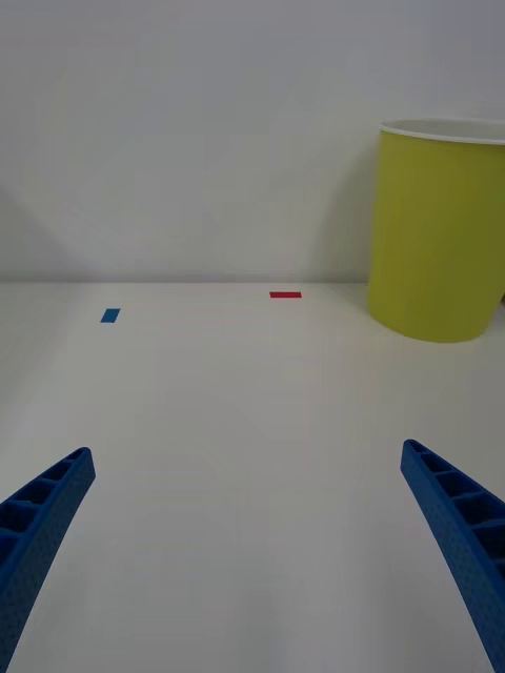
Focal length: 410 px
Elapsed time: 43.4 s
Farther one, the spot located at 440,232 or pixel 435,437?
=> The more distant is the spot located at 440,232.
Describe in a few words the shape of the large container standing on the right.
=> A slightly tapered cylinder
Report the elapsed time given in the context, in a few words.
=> 43.4 seconds
quick q: pixel 430,40 farther from cam than pixel 223,485?
=> yes
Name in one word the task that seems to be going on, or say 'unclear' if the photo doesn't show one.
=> Unclear
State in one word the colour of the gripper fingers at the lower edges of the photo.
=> Blue
